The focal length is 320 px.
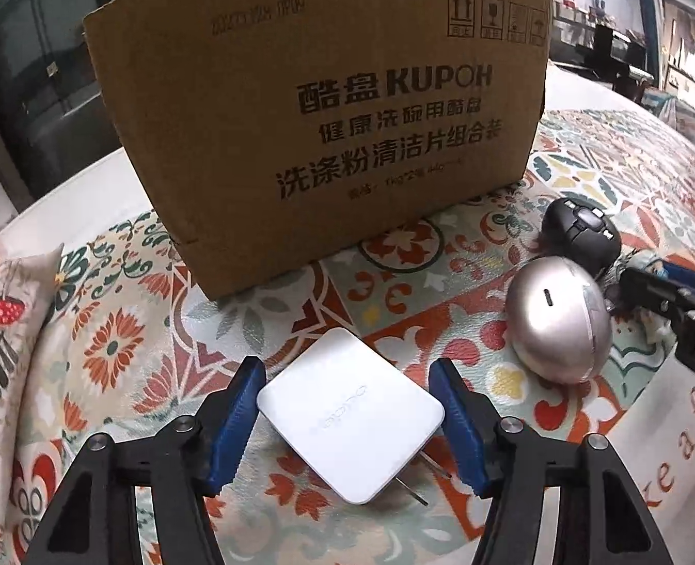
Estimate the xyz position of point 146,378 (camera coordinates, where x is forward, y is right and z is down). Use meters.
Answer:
(0.133, -0.102, 0.049)

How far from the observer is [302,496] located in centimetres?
9.7

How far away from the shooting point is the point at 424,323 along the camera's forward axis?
14.0 cm

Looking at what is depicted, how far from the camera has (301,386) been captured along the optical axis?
103 mm

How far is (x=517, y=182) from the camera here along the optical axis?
202 millimetres

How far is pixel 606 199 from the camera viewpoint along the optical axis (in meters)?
0.190

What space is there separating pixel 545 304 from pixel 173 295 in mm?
190

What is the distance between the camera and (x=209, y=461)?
6.6 centimetres

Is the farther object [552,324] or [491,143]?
[491,143]

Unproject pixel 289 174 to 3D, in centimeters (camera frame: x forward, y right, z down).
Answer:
(12.3, -2.4, -4.4)

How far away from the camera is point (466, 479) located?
70mm

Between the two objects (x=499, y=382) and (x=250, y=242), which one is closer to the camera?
(x=499, y=382)

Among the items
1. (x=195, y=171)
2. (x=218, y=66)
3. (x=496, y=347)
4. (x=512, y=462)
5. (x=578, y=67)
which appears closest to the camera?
(x=512, y=462)

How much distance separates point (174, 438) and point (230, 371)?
6.8cm

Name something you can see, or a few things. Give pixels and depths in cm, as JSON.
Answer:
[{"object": "white charger", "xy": [350, 421], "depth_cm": 9.3}, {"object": "black oval gadget", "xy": [582, 236], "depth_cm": 13.3}, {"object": "patterned desk", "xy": [268, 303], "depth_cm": 15.6}]

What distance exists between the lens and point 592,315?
0.322 ft

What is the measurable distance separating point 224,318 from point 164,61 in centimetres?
12.1

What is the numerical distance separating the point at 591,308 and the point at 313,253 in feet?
0.440
